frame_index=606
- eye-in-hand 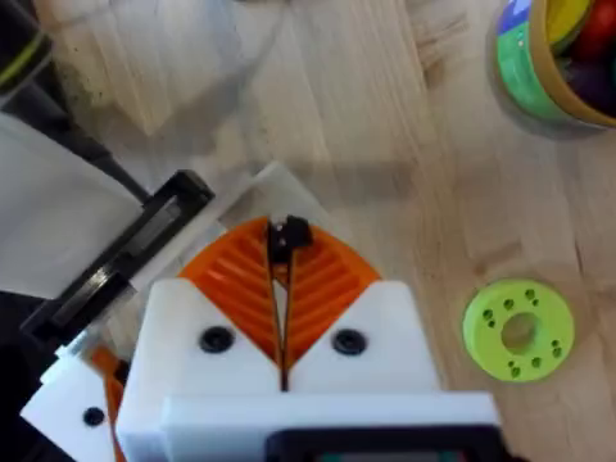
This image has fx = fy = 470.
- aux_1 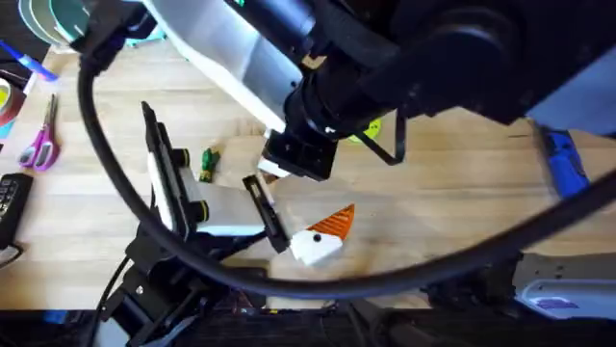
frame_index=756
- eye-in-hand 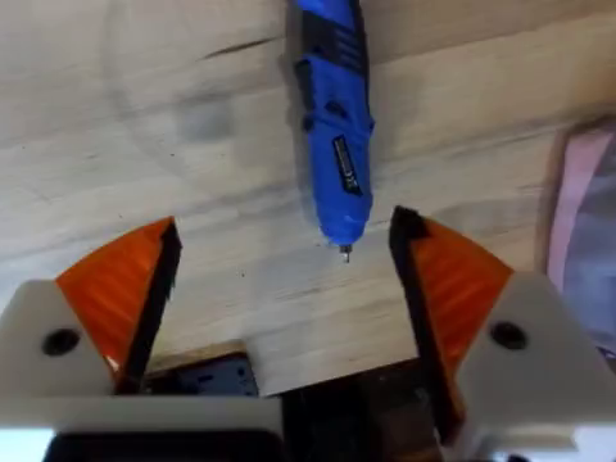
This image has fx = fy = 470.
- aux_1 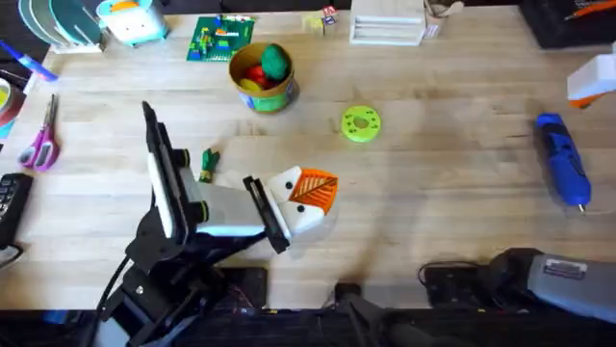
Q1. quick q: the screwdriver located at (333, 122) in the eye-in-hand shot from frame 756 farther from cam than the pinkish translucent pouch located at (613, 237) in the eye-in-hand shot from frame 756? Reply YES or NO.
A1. NO

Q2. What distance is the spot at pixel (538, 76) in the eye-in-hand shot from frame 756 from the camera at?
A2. approx. 41.5 cm

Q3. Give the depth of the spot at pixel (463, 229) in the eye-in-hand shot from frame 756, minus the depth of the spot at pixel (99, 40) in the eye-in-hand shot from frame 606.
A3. 7.5 cm

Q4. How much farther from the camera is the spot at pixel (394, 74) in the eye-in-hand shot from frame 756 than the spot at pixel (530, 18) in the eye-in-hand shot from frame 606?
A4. 6.2 cm

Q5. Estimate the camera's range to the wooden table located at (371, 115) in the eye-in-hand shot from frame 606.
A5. approx. 40.0 cm

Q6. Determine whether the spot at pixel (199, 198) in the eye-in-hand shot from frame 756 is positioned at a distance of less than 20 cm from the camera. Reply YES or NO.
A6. NO

